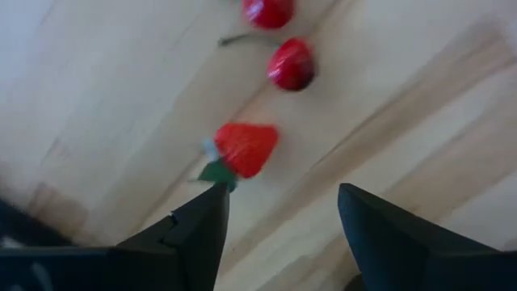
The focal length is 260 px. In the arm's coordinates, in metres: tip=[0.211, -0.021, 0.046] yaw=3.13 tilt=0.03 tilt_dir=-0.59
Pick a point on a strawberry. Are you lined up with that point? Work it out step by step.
Strawberry: at (245, 149)
Going straight down, the gripper lands at: (280, 153)
Offset right in the picture ~ -0.019 m
Offset up in the picture ~ 0.012 m
Picture right, in the arm's axes = (cos(yaw), sin(yaw)) = (cos(3.13), sin(3.13)) = (-1.000, 0.012)
Picture up, in the arm's axes = (-sin(yaw), cos(yaw)) = (-0.012, -1.000)
Move = offset right * picture right + offset up * picture up = -0.019 * (-1.000, 0.012) + 0.012 * (-0.012, -1.000) = (0.019, -0.012) m
Target = tip + move = (0.211, -0.021) + (0.019, -0.012) = (0.230, -0.033) m
Distance to move = sqrt(0.019**2 + (-0.012)**2) = 0.022 m
Lined up (within 0.02 m)? 0.022 >= 0.02, so no
